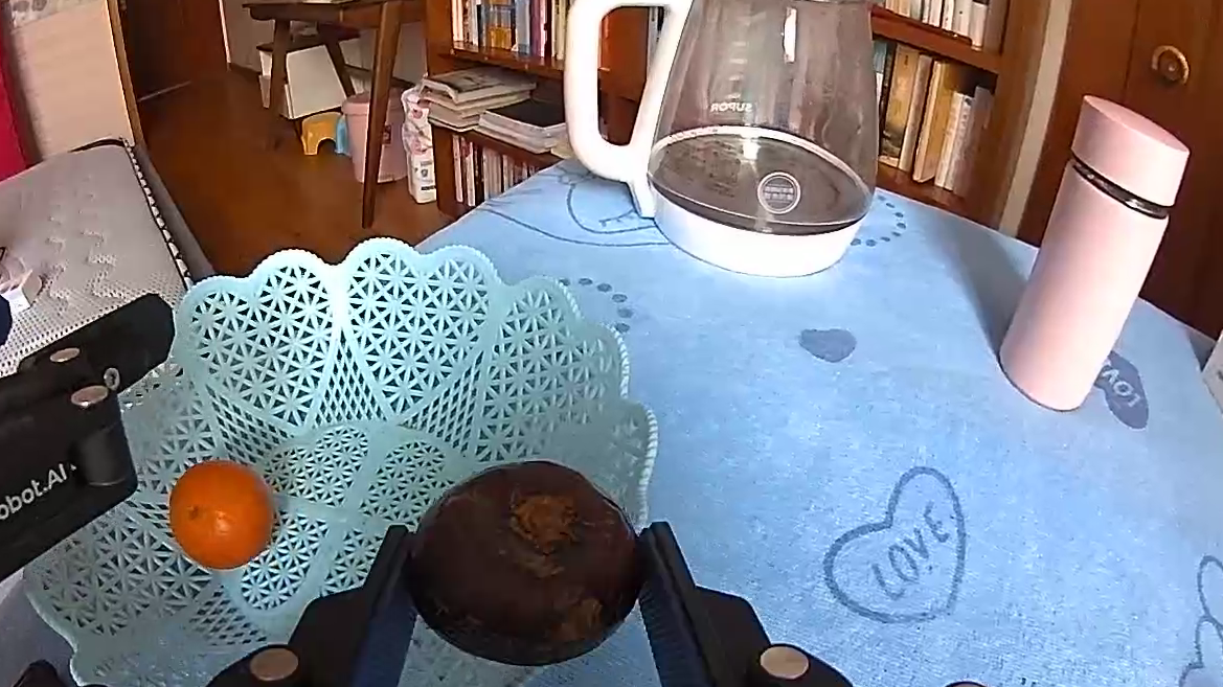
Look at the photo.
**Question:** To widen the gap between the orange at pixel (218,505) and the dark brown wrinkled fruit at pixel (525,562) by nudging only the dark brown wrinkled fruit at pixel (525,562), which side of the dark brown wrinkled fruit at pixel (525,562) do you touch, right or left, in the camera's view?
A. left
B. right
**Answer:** A.

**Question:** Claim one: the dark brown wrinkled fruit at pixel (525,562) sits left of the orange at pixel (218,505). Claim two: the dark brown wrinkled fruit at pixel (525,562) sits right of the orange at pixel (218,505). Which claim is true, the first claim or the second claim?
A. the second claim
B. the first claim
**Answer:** A.

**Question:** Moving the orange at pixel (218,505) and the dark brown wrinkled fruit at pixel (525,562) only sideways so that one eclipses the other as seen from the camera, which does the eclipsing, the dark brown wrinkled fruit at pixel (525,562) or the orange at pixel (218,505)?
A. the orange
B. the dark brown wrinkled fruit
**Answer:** B.

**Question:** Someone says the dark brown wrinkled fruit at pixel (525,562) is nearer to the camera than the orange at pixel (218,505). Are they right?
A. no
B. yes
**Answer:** B.

